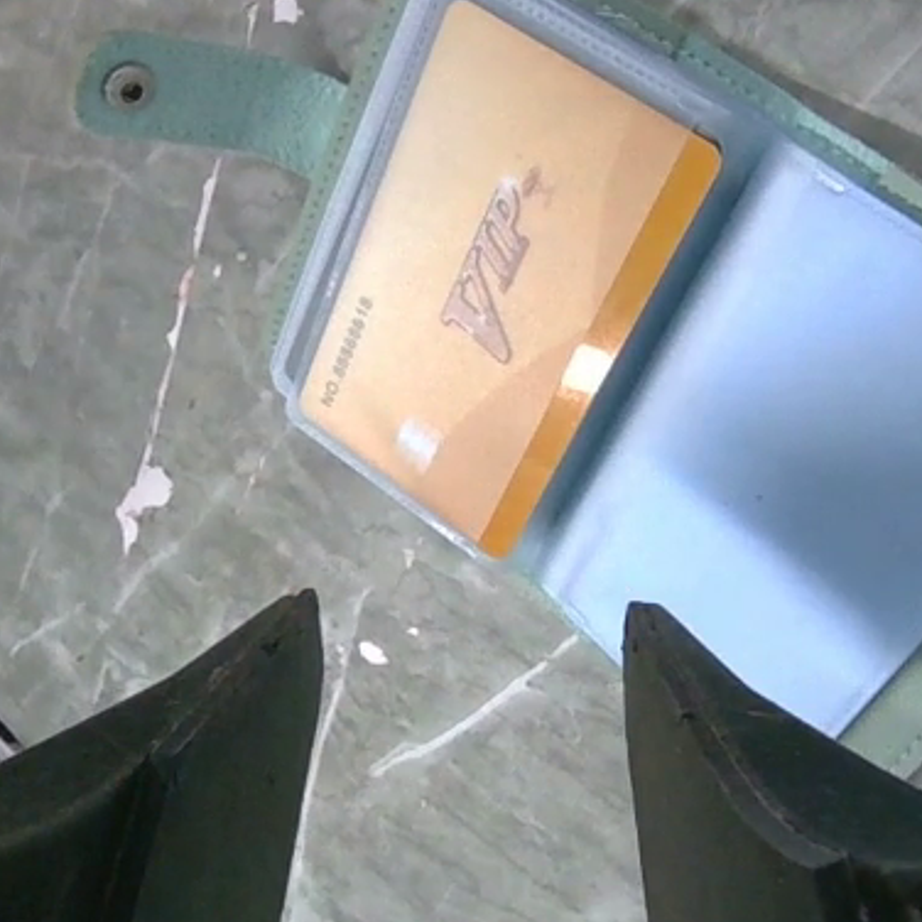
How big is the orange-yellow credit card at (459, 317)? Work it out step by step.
Real size ~ 8.4 cm
Edges: (377, 468), (593, 74)
Size in pixels = sqrt((593 - 377)**2 + (468 - 74)**2) = 449 px
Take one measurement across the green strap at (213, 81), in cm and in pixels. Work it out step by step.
Real size ~ 2.2 cm
Edges: (200, 147), (221, 46)
Size in pixels = sqrt((221 - 200)**2 + (147 - 46)**2) = 103 px
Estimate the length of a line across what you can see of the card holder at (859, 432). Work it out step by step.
Real size ~ 9.7 cm
Edges: (471, 548), (769, 81)
Size in pixels = sqrt((769 - 471)**2 + (548 - 81)**2) = 554 px
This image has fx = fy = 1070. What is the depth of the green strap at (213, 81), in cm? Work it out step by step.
Distance = focal length * real size / size in pixels = 1070 * 2.2 / 103 = 22.9 cm
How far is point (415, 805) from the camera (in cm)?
25.7
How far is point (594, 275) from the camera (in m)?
0.177
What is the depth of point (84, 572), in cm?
31.2
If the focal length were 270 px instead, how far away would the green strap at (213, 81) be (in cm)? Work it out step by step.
Distance = focal length * real size / size in pixels = 270 * 2.2 / 103 = 5.8 cm
